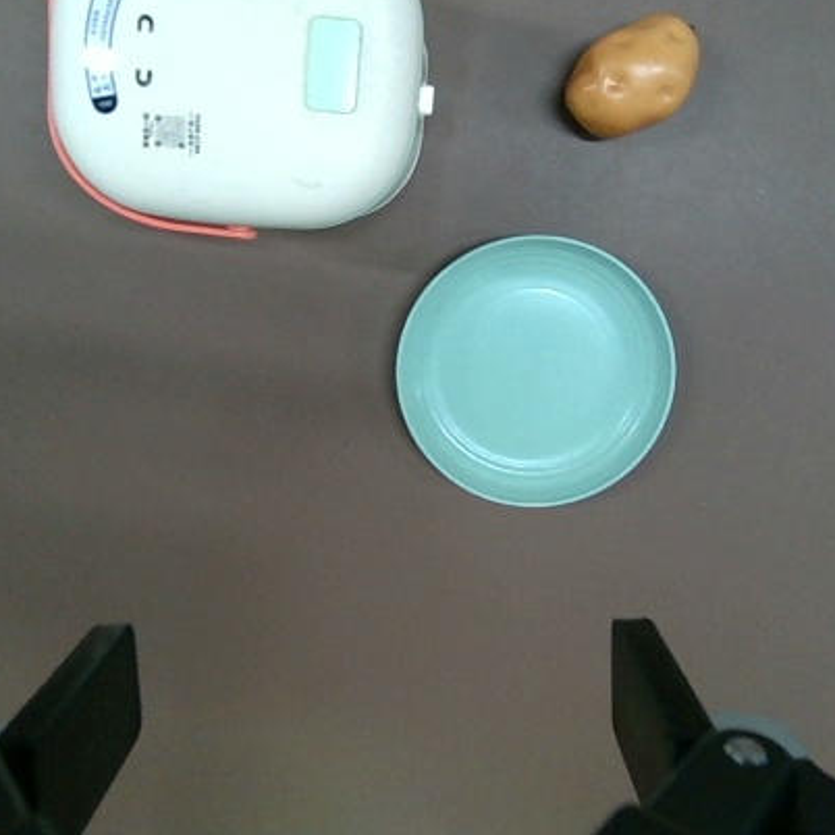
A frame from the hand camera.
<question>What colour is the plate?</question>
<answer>Light teal</answer>
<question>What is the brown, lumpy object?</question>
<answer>A potato, possibly a toy</answer>
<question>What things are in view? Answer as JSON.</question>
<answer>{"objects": ["white appliance with a reddish handle", "potato", "plate", "black gripper jaws"]}</answer>
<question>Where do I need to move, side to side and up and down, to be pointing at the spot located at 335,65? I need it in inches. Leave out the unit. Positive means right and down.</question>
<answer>-1.5, -6.1</answer>
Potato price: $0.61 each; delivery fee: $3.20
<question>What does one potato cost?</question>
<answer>One potato costs $0.61.</answer>
